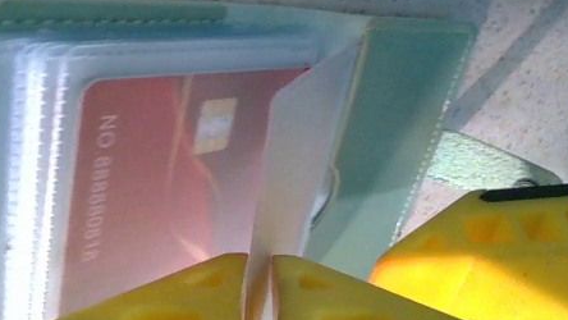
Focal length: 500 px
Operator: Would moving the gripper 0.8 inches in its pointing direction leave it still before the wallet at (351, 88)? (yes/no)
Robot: yes
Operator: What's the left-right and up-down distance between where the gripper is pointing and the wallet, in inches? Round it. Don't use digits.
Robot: right one inch, up one inch
